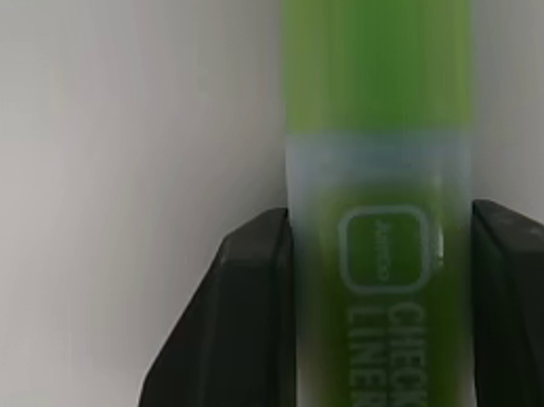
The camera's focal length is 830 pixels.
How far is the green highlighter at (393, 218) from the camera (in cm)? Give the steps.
Actual span ~ 2.4 cm
Edges: (290, 221), (468, 216)
Apparent span = sqrt((468 - 290)**2 + (221 - 216)**2) = 178 px
Depth = focal length * actual span / apparent span = 830 * 2.4 / 178 = 11.2 cm
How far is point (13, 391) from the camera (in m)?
0.16
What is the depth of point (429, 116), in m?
0.11
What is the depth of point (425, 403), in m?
0.11
